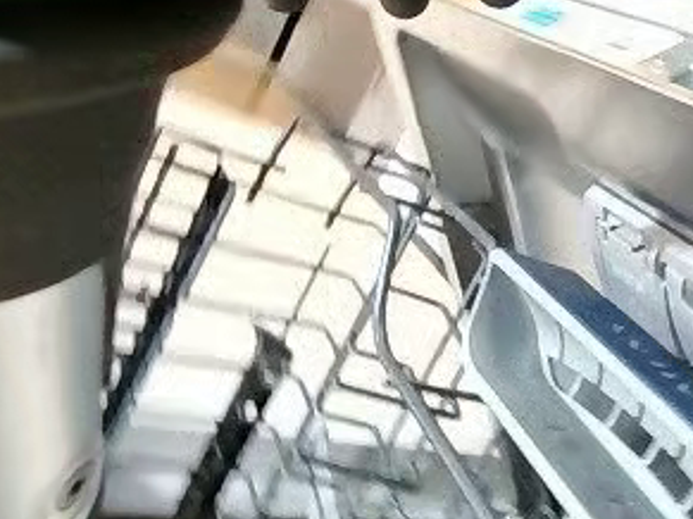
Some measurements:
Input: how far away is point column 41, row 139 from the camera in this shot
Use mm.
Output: 68 mm.
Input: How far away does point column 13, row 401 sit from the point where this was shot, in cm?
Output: 9.2 cm.
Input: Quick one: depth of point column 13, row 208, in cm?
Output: 7.2 cm.
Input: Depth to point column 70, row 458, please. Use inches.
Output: 4.2 in.
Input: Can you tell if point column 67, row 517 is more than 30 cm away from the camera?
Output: No.
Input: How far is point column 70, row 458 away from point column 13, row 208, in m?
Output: 0.046 m.
